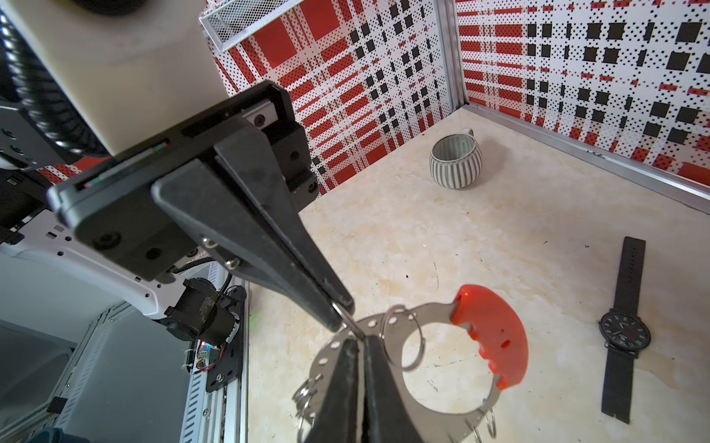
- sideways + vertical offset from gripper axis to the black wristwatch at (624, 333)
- To center the black wristwatch at (624, 333) on the tool axis, the gripper moves 30.3 cm to the right and 14.9 cm down.
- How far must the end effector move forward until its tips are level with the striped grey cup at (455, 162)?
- The striped grey cup at (455, 162) is 40.2 cm ahead.
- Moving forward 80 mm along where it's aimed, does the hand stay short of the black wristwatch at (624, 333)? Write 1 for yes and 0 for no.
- 1
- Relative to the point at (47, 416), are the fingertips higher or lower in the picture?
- The fingertips are higher in the picture.
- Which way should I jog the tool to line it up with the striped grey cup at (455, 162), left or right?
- Right, as far as I can tell.
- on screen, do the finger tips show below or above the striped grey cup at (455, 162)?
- The finger tips appear below the striped grey cup at (455, 162) in the picture.
